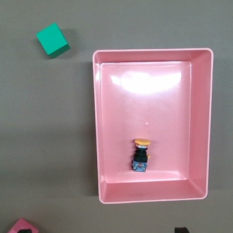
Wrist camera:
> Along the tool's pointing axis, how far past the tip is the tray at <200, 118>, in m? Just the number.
0.389
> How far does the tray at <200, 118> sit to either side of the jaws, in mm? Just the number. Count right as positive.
+198
